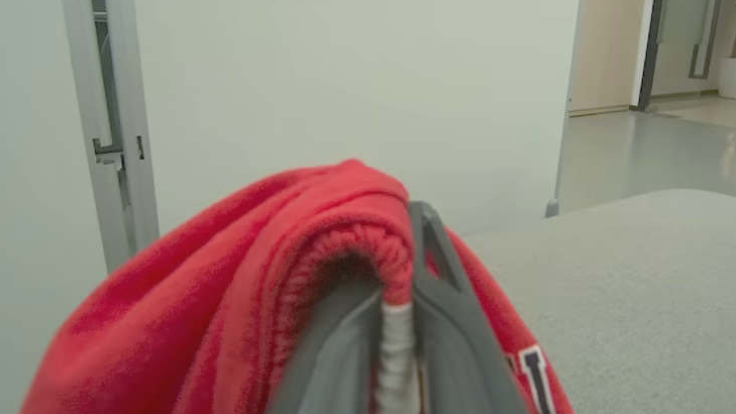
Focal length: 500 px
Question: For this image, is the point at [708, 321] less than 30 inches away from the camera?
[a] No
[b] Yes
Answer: b

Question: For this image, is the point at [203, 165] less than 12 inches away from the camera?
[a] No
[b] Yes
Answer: a

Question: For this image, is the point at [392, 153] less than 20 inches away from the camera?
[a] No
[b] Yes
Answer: a

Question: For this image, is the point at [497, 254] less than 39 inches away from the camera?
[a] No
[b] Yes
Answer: b

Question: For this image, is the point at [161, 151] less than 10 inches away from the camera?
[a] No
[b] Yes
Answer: a

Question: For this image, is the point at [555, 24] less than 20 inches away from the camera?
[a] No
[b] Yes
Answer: a

